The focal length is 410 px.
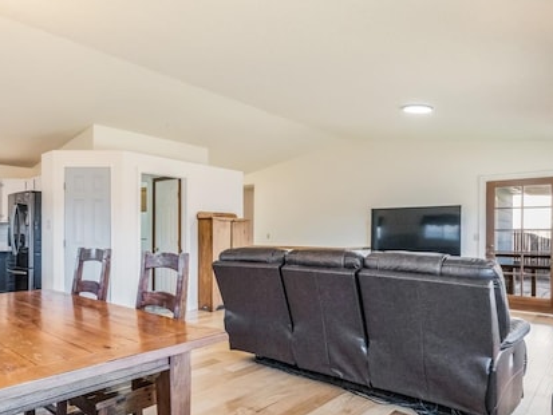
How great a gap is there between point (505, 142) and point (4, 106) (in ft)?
22.3

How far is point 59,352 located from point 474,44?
2892 millimetres

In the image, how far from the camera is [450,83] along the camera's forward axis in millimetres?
3715

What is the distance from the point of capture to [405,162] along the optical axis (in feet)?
24.7

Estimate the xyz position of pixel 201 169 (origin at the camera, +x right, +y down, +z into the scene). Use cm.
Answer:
(-116, -58, 630)

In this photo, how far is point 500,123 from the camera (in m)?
5.20

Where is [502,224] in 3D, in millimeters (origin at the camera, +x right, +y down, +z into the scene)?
(3346, 274, 6718)

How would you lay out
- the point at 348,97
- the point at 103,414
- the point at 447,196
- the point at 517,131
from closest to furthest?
the point at 103,414
the point at 348,97
the point at 517,131
the point at 447,196

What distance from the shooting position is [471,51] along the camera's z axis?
2940 millimetres

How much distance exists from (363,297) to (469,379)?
0.73m

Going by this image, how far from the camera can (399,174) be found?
7.59 metres

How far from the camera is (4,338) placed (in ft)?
4.96

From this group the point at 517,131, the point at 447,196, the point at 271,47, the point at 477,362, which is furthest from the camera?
the point at 447,196

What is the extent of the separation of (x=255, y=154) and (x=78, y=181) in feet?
11.9

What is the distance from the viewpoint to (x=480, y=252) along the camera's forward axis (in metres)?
6.82

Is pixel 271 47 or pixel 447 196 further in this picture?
pixel 447 196

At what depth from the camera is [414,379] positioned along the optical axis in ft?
8.86

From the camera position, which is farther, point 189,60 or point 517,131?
point 517,131

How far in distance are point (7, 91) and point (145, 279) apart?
11.0ft

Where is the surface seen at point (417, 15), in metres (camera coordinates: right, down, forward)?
(0.77, -1.07, 2.52)

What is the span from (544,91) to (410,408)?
266 cm

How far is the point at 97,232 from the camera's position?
5118 mm

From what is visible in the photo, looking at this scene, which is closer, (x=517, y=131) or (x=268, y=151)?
(x=517, y=131)
